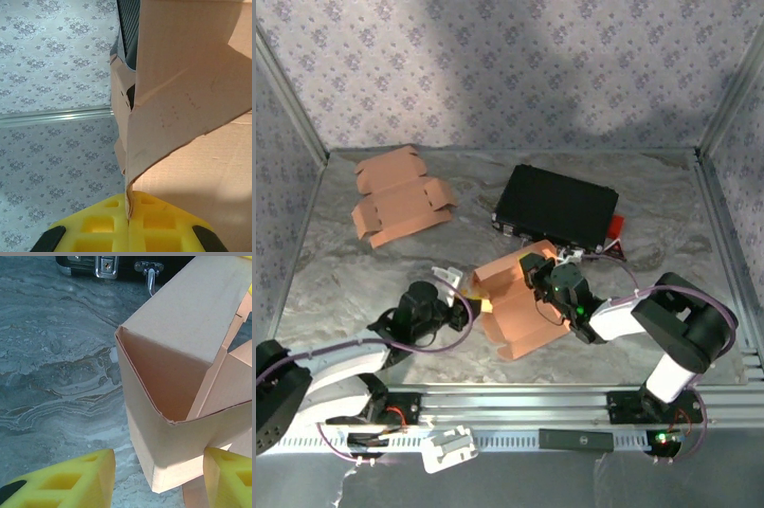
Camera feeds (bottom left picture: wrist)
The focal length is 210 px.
<question>Figure out the distance from the fingertips to the box seen at [174, 361].
A) 89 millimeters
B) 24 millimeters
C) 46 millimeters
D) 12 millimeters</question>
<answer>C) 46 millimeters</answer>
